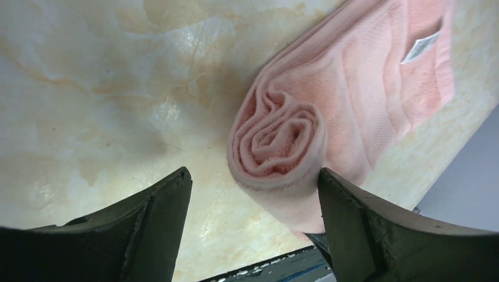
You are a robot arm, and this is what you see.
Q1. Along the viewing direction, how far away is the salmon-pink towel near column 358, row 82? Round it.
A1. It's roughly 0.21 m from the lens.

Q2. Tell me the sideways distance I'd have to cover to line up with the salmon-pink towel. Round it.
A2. 0.08 m right or so.

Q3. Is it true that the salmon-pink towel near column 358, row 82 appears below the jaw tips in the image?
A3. No.

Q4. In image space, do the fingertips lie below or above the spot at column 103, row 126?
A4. In the picture, the fingertips are below the spot at column 103, row 126.

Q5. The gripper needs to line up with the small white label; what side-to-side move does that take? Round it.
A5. 0.16 m right to line up with the small white label.

